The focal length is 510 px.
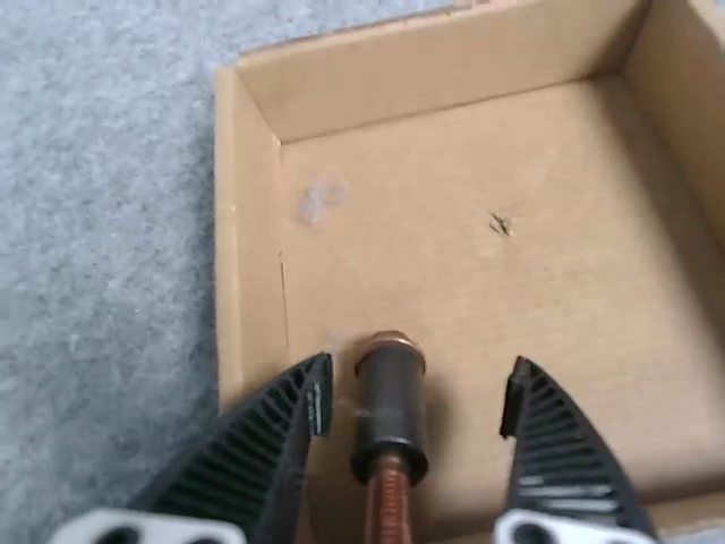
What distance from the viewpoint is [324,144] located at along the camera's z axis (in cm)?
20.0

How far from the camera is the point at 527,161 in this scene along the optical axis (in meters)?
0.185

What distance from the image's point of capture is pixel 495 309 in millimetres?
161

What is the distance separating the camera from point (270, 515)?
80mm

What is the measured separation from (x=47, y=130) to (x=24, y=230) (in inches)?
2.09

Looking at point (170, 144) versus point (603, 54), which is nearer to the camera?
point (603, 54)

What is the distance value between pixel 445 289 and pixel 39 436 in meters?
0.136

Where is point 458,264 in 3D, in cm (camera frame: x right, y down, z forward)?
(2.7, -0.3, 17.0)

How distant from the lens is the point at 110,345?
172 mm

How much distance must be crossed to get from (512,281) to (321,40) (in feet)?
0.334

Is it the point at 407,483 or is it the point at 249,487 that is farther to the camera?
the point at 407,483

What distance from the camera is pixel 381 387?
12.5 cm

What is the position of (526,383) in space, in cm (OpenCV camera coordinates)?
(3.2, 2.4, 10.9)

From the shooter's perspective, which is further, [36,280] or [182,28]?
[182,28]

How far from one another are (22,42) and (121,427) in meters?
0.220

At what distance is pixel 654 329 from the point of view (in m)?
0.152

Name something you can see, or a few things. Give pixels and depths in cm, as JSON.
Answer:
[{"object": "cardboard box", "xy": [476, 204], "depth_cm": 18.0}]

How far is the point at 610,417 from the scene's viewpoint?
142 millimetres
